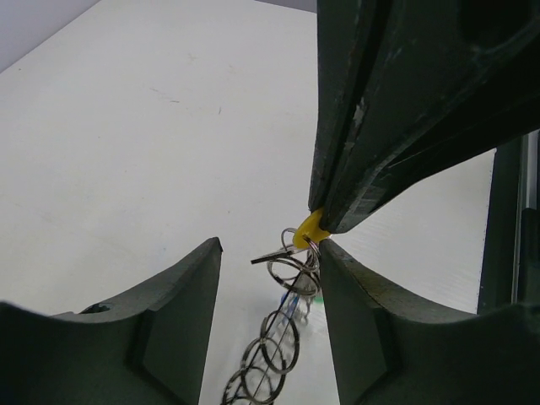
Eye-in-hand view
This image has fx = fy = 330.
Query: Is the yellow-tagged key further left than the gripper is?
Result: no
